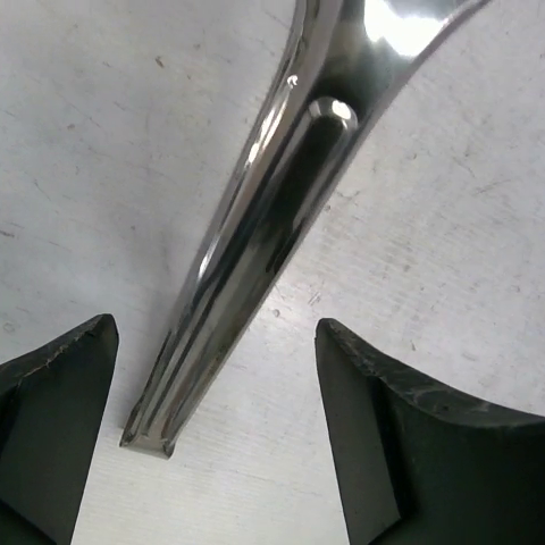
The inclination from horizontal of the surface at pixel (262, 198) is 2 deg.
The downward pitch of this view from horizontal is 65 deg.
